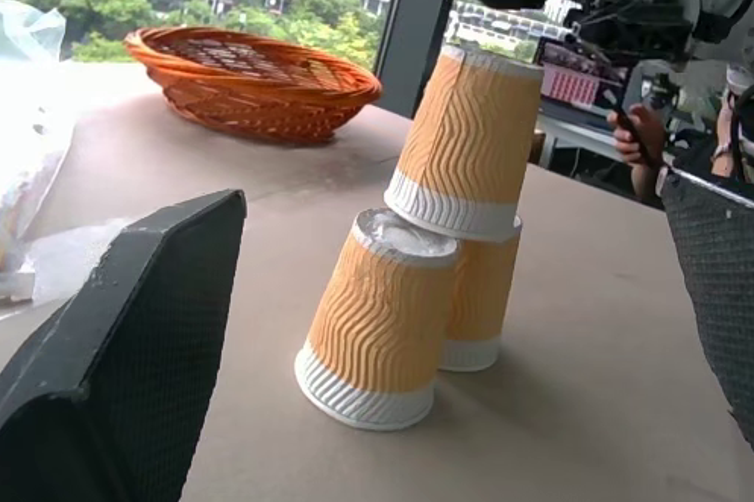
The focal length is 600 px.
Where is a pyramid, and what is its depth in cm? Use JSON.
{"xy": [427, 240], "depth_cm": 28.9}
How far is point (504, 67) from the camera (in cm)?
28.3
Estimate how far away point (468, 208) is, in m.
0.290
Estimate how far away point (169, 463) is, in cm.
7.1
